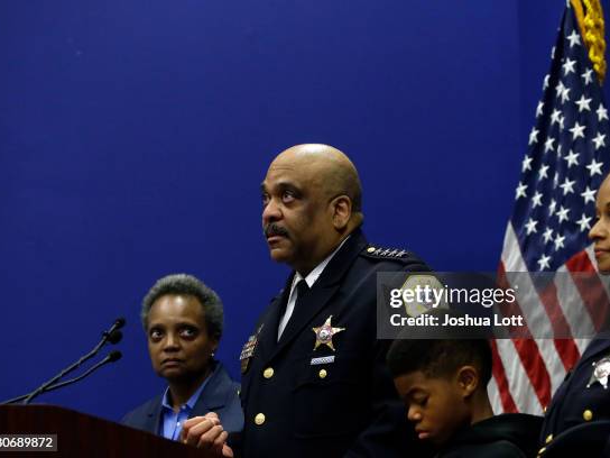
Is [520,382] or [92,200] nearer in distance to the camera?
[520,382]

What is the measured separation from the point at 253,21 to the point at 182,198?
79cm

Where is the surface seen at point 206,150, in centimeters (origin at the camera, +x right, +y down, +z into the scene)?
(-39, -31, 898)

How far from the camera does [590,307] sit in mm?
6836

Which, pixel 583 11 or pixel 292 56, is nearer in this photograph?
pixel 583 11

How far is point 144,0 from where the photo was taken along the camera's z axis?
30.4 ft

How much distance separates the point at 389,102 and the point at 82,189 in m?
1.29

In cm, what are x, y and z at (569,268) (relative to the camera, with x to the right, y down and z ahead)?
(87, 13, 734)

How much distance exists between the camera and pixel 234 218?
29.1 ft

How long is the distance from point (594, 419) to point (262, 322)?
5.90 feet

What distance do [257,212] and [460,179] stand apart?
824 mm

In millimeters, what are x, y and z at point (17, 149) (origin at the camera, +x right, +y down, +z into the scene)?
(-1172, -322, 9107)

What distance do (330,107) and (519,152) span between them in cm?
80

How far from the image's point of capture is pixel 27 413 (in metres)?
3.85

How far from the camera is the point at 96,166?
29.6 ft

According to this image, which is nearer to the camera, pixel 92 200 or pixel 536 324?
pixel 536 324

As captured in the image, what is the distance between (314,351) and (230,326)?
3.26m

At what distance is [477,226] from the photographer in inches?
337

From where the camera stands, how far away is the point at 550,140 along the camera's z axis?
7.73m

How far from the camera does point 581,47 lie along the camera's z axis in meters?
7.59

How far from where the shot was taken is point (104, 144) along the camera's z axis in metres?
9.05
